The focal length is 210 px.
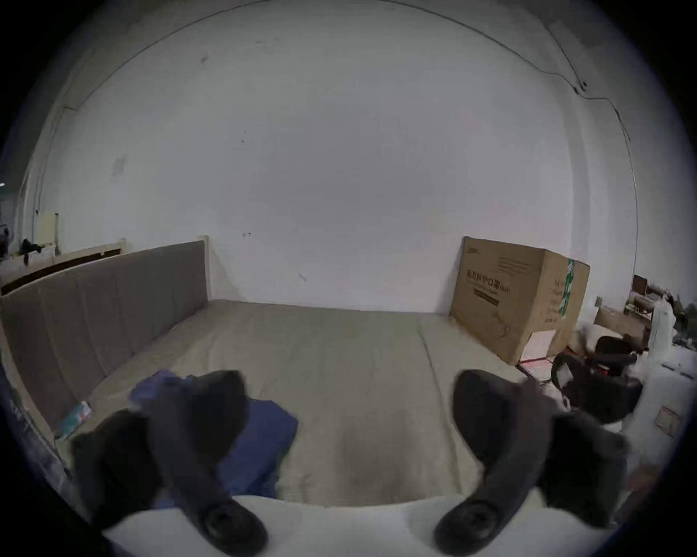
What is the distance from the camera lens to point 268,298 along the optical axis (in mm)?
1126

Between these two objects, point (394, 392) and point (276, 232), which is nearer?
point (394, 392)

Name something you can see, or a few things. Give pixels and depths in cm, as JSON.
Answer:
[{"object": "shirt", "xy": [264, 440], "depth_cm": 33.3}]

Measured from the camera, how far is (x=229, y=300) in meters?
1.09

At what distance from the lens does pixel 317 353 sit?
70.4 cm

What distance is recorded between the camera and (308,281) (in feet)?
3.67

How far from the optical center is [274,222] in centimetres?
102.7

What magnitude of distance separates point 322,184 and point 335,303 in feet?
2.14

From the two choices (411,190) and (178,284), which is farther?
(411,190)

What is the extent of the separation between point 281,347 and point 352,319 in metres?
0.41

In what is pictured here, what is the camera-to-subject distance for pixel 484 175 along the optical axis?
3.322 ft

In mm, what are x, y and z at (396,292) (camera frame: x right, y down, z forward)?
(272, 75, 1165)

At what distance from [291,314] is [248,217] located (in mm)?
572

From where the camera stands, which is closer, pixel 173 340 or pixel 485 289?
pixel 173 340

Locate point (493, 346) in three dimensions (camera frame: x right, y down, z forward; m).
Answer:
(0.671, 0.312, 0.776)

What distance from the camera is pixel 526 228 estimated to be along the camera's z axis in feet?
3.66

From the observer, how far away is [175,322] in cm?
71.7

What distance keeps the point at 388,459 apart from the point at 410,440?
7.7cm
